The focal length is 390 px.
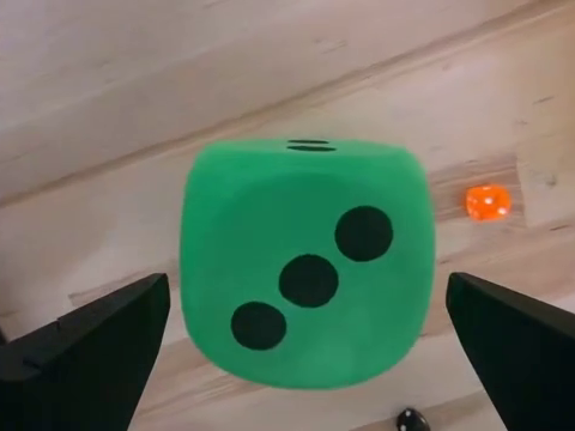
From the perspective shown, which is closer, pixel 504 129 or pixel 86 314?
pixel 86 314

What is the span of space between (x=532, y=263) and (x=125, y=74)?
0.22 m

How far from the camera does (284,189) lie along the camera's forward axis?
0.329 feet

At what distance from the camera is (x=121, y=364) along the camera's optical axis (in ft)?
0.26

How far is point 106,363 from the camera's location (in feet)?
0.24

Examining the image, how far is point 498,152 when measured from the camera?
18.7cm

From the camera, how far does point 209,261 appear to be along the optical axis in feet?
0.34

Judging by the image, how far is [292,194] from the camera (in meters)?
0.10

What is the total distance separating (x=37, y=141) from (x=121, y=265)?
71mm

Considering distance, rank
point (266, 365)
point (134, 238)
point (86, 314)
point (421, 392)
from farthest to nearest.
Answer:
point (421, 392)
point (134, 238)
point (266, 365)
point (86, 314)

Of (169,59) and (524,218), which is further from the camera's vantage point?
(524,218)

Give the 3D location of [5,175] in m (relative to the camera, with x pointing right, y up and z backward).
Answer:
(-0.138, 0.020, -0.183)

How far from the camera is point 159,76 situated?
174mm

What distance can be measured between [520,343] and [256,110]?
0.453 ft

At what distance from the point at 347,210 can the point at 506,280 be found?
146 mm

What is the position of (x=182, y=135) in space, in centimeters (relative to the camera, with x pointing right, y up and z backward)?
(-4.9, 3.7, -18.1)

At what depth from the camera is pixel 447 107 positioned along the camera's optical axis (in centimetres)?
18.1
